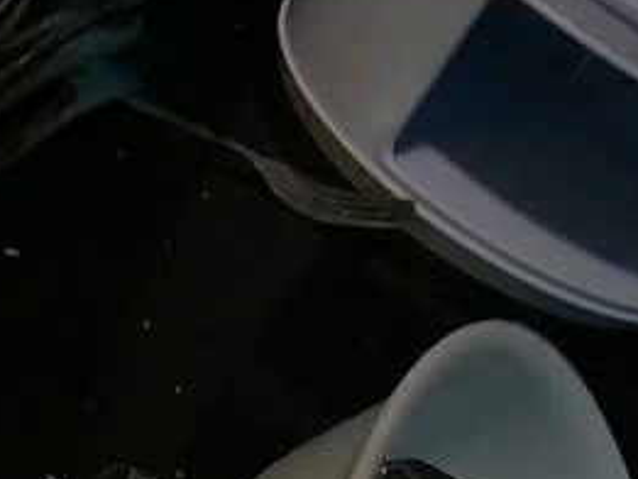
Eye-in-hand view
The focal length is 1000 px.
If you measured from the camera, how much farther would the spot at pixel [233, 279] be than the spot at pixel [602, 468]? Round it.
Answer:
15 cm.
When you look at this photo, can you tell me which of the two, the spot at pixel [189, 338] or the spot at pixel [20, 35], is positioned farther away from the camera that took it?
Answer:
The spot at pixel [20, 35].
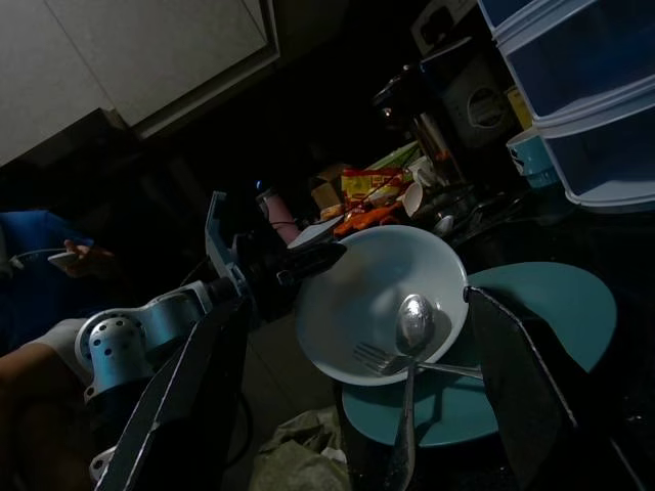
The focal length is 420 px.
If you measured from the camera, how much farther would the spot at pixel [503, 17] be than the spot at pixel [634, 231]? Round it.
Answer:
7 cm.
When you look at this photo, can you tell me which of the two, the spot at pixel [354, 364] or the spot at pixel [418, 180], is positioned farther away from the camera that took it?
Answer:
The spot at pixel [418, 180].
